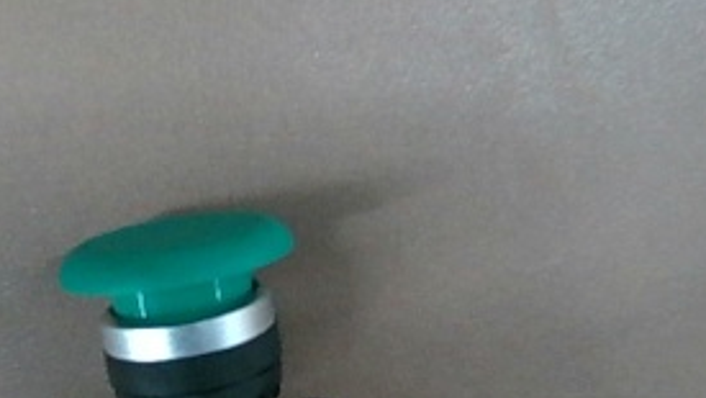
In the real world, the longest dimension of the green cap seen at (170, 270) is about 1.4 inches.
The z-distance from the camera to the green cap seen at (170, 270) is 6.4 inches.
